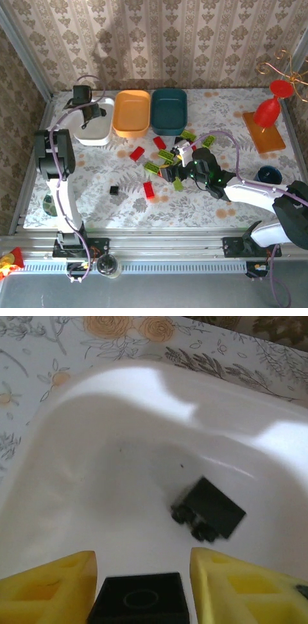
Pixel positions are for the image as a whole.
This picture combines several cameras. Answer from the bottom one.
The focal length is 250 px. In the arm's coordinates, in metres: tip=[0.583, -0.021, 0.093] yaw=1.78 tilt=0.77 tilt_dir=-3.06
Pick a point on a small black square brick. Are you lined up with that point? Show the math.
Small black square brick: at (140, 605)
Spot straight below the gripper: (131, 558)
Offset right in the picture ≈ -0.003 m
Offset up in the picture ≈ -0.012 m
Picture right, in the arm's axes = (cos(yaw), sin(yaw)) = (cos(1.78), sin(1.78)) = (-0.208, 0.978)
Picture up, in the arm's axes = (-sin(yaw), cos(yaw)) = (-0.978, -0.208)
Move = offset right * picture right + offset up * picture up = -0.003 * (-0.208, 0.978) + (-0.012) * (-0.978, -0.208) = (0.012, 0.000) m
Target = tip + move = (0.583, -0.021) + (0.012, 0.000) = (0.595, -0.021) m
Length of the move = sqrt(0.012^2 + 0.000^2) = 0.012 m
Lined up (within 0.02 m)? 0.012 < 0.02, so yes
